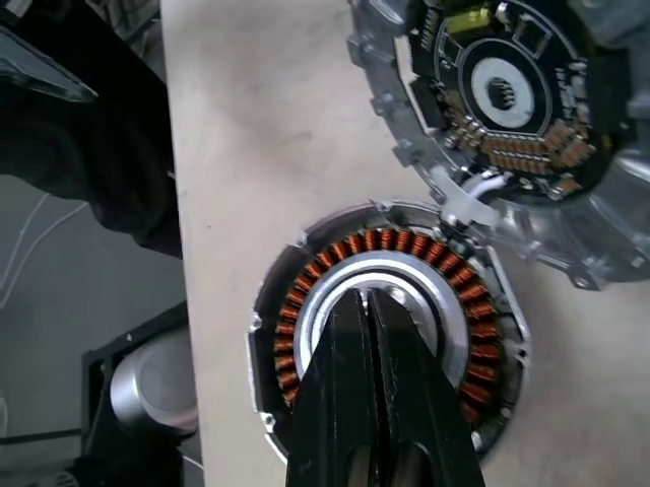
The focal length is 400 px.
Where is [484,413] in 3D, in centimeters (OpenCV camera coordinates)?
(4.2, 4.3, 10.1)

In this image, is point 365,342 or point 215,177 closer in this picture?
point 365,342

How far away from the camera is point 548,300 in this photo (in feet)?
0.380

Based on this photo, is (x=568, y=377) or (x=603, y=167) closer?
(x=603, y=167)

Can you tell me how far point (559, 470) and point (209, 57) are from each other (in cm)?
25.6

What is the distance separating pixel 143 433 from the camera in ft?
1.095

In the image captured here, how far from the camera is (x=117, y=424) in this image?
1.078 ft

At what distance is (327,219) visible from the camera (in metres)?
0.132

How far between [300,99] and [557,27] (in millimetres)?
146

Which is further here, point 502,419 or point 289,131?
point 289,131

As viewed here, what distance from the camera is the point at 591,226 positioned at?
75 mm

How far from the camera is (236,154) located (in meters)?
0.201

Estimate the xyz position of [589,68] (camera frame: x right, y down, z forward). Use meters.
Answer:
(0.041, -0.027, 0.060)

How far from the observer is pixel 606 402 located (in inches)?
4.08

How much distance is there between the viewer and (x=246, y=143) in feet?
0.657

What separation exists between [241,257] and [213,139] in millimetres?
75

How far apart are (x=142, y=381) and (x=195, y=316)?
195 millimetres

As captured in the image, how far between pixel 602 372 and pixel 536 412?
0.066ft

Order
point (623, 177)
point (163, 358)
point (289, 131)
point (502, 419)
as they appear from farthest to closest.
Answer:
1. point (163, 358)
2. point (289, 131)
3. point (502, 419)
4. point (623, 177)

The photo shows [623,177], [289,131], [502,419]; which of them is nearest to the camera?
[623,177]

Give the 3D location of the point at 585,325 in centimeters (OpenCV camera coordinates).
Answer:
(7.4, 2.3, 11.1)

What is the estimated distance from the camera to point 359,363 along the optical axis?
0.069 meters

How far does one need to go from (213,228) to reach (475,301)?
12.7 centimetres
